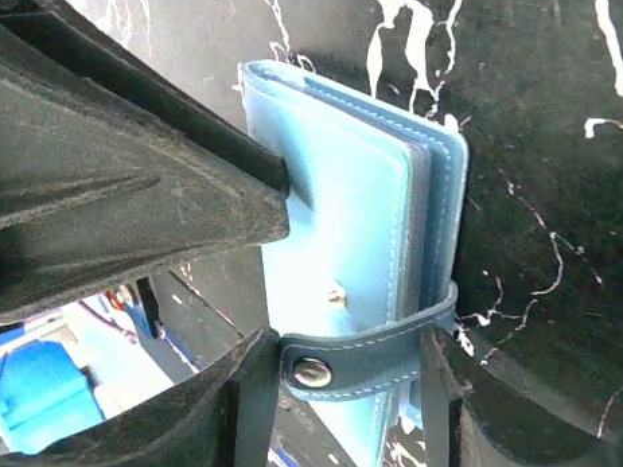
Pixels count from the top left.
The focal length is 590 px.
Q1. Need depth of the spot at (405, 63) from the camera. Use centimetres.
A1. 13.8 cm

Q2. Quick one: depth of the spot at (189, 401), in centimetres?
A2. 9.4 cm

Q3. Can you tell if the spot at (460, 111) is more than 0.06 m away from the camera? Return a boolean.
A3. true

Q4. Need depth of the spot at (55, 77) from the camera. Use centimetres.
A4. 12.5 cm

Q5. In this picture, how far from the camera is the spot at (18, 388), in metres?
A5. 0.789 m

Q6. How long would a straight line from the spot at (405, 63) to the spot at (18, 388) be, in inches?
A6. 31.6 in

